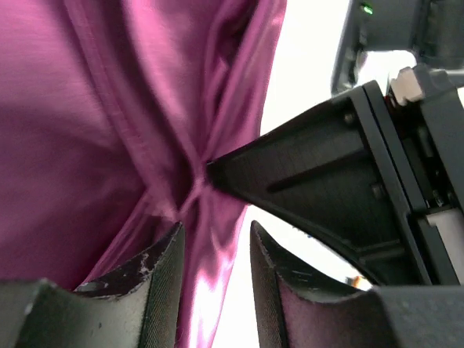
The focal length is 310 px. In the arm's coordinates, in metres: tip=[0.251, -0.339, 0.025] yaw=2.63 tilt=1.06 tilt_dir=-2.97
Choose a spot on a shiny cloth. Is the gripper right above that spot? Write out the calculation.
Shiny cloth: pixel (100, 105)
Going straight down, the gripper lands at: (214, 227)
Error right in the image ≈ -0.042 m
Error up in the image ≈ 0.058 m
Image right, in the arm's axes = (cos(yaw), sin(yaw)) = (cos(2.63), sin(2.63)) = (-0.872, 0.490)
Image up, in the arm's axes = (-sin(yaw), cos(yaw)) = (-0.490, -0.872)
Move = error right * image right + error up * image up = -0.042 * (-0.872, 0.490) + 0.058 * (-0.490, -0.872) = (0.008, -0.071) m
Goal = tip + move = (0.251, -0.339) + (0.008, -0.071) = (0.259, -0.410) m
Distance to move = sqrt(0.008^2 + (-0.071)^2) = 0.071 m
Lined up (within 0.02 m)? 0.071 >= 0.02, so no
